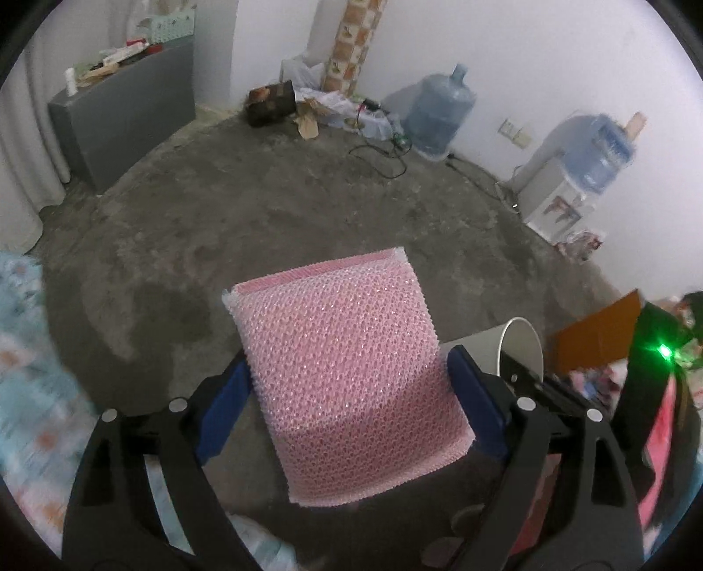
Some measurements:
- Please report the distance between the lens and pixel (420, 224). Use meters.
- It's about 0.914 m away.
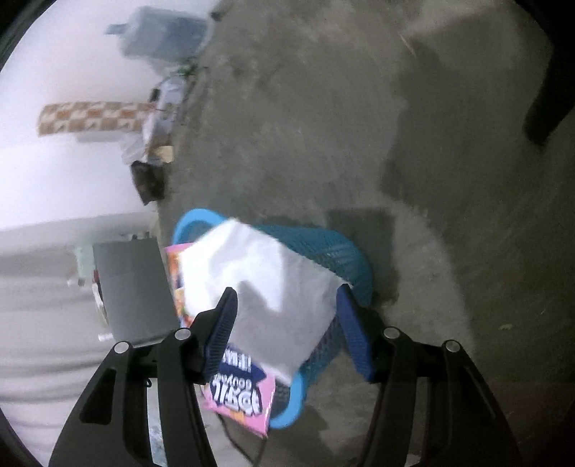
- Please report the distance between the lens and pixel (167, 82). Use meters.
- It's about 0.706 m away.
